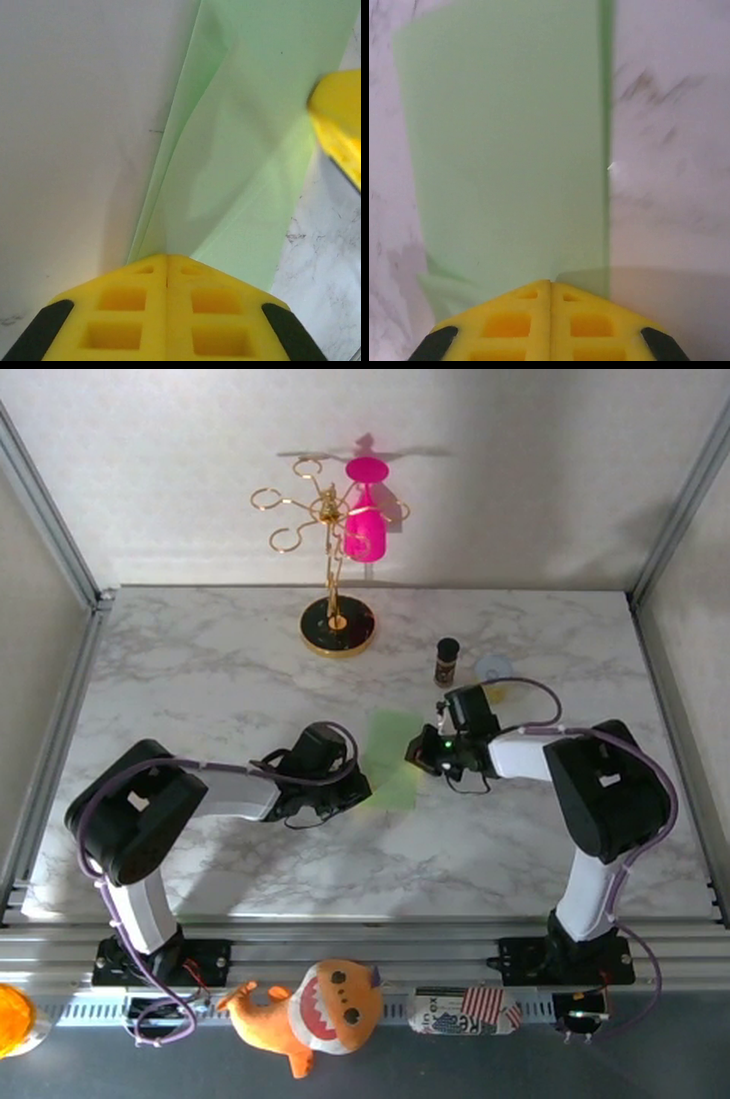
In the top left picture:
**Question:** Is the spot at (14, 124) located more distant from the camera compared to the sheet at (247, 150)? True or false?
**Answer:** False

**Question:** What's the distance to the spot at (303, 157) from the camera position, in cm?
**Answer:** Around 14.2 cm

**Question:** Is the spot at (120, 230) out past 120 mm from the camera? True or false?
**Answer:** False

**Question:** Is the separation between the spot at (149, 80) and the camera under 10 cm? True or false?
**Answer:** True

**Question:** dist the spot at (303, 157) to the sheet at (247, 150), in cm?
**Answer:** Around 4.7 cm

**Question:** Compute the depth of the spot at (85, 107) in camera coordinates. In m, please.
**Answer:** Around 0.062 m

